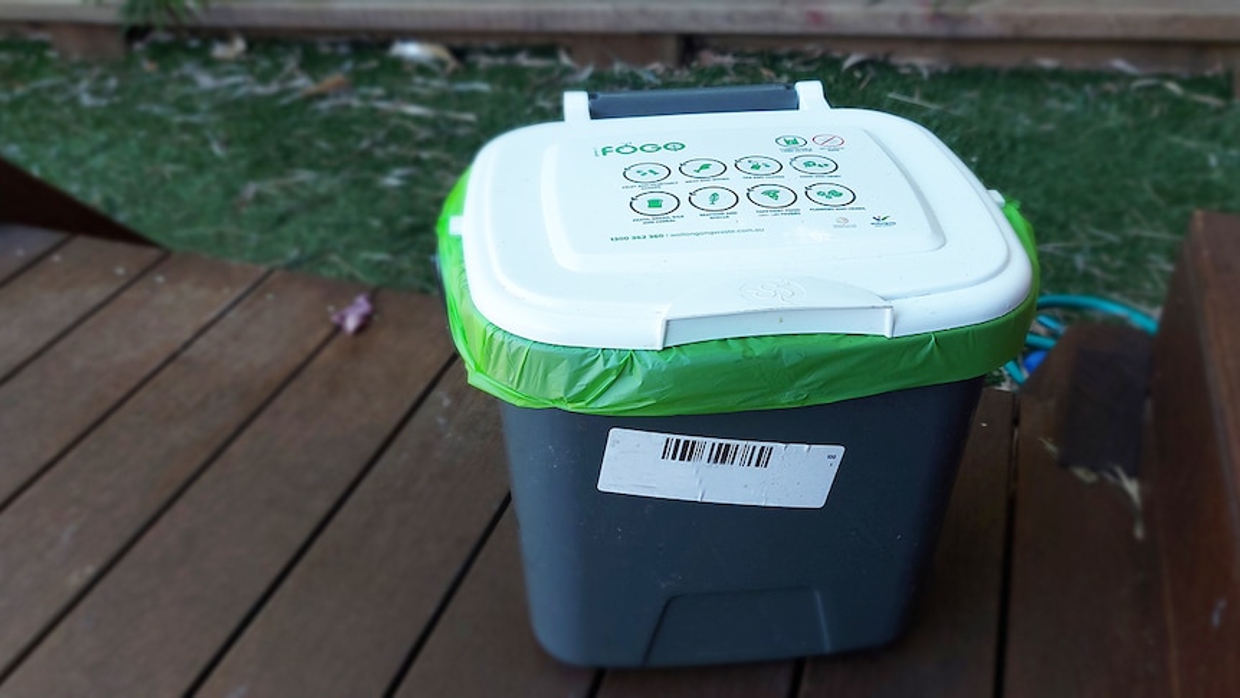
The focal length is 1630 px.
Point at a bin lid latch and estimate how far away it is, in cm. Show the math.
Position in the image: (774, 311)
Endpoints: (665, 317), (892, 308)
Apparent span = √((892 − 665)² + (317 − 308)²) = 227 px
Physical span ≈ 9.6 cm
Depth = focal length × physical span ÷ apparent span = 1630 × 9.6 ÷ 227 = 68.9 cm
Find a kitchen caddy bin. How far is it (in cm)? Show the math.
Position in the image: (728, 363)
Endpoints: (707, 661), (750, 87)
Apparent span = √((750 − 707)² + (661 − 87)²) = 576 px
Physical span ≈ 26.5 cm
Depth = focal length × physical span ÷ apparent span = 1630 × 26.5 ÷ 576 = 75.0 cm
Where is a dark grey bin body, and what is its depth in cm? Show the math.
Position in the image: (732, 547)
Endpoints: (525, 569), (948, 495)
Apparent span = √((948 − 525)² + (569 − 495)²) = 429 px
Physical span ≈ 21.1 cm
Depth = focal length × physical span ÷ apparent span = 1630 × 21.1 ÷ 429 = 80.2 cm
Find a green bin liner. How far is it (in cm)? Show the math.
Position in the image: (718, 359)
Endpoints: (459, 350), (1016, 354)
Apparent span = √((1016 − 459)² + (354 − 350)²) = 557 px
Physical span ≈ 24.0 cm
Depth = focal length × physical span ÷ apparent span = 1630 × 24.0 ÷ 557 = 70.2 cm
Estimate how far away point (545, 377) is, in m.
0.702
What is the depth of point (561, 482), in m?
0.766
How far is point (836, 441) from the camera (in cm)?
74.9
